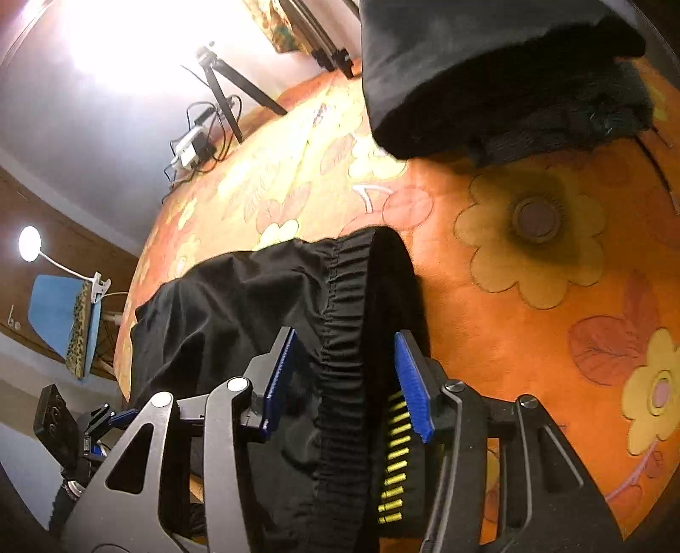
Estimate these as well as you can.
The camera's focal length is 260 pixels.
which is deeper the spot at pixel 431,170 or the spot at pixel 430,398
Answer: The spot at pixel 431,170.
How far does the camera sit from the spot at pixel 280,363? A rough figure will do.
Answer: 9 cm.
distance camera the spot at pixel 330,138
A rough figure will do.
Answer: 26 cm.
